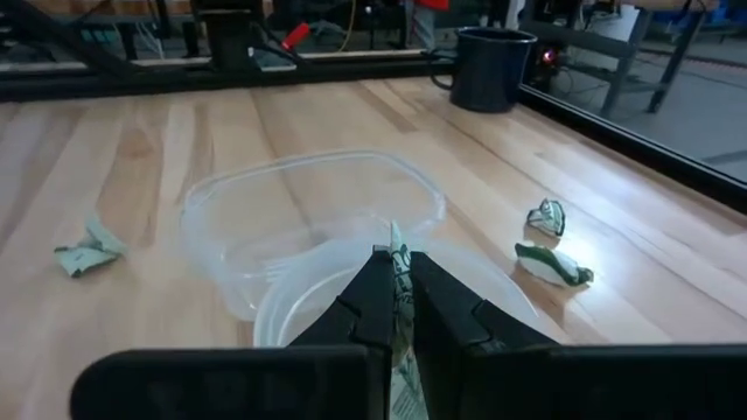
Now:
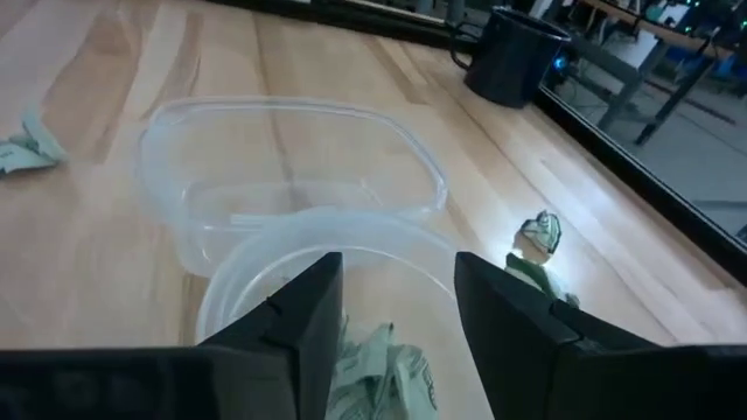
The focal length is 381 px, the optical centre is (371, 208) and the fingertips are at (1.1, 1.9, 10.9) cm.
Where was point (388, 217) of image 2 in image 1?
[393, 234]
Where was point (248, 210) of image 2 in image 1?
[277, 256]
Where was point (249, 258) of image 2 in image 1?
[283, 293]
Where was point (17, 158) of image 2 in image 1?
[87, 258]
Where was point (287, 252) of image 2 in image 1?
[315, 283]
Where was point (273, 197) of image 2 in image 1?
[297, 242]
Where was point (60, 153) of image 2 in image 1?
[119, 246]
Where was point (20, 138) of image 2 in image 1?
[86, 241]
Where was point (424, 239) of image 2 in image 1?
[429, 246]
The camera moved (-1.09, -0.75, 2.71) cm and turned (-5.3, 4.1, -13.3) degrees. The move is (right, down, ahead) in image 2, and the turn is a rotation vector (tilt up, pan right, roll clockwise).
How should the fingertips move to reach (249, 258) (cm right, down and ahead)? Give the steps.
In image 1: (283, 293)
Lens distortion: small
Corrected for the turn = (283, 293) rotated by (5.3, -4.1, 13.3) degrees = (242, 233)
Parallax in y = 233 - 258 = -25 px
Pixels from centre = 233 - 208 = 25 px
Depth = (focal length · move down - pixels from centre · move ahead) / parallax = (381 · (-0.75) - 25 · 2.71) / (-25) = (-285.75 - 67.75) / (-25) = -353.5 / (-25) = 14.1 cm
Right of the camera = (x - centre x) · depth / focal length = (249 - 371) · 14.1 / 381 = -4.5 cm
Down from the camera = (y - centre y) · depth / focal length = (258 - 208) · 14.1 / 381 = 1.9 cm
From the fingertips = (right, down, depth) - fingertips = (-4.5, 1.9, 14.1) - (1.1, 1.9, 10.9) = (-5.6, 0.0, 3.2) cm
Would the fingertips close on that exact spot? no
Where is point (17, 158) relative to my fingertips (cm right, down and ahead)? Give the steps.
In image 1: (87, 258)
Lens distortion: small
Corrected for the turn = (87, 258) rotated by (5.3, -4.1, 13.3) degrees = (42, 151)
Parallax in x = 42 - 17 = 25 px
Pixels from centre = 42 - 371 = -329 px
Depth = (focal length · move right - pixels from centre · move ahead) / parallax = (381 · (-1.09) - (-329) · 2.71) / 25 = (-415.29 - (-891.59)) / 25 = 476.3 / 25 = 19.1 cm
Right of the camera ≈ -18.0 cm
Down from the camera ≈ -2.6 cm
From the fingertips = (right, down, depth) - fingertips = (-18.0, -2.6, 19.1) - (1.1, 1.9, 10.9) = (-19.1, -4.5, 8.2) cm
Would the fingertips close on that exact spot? no
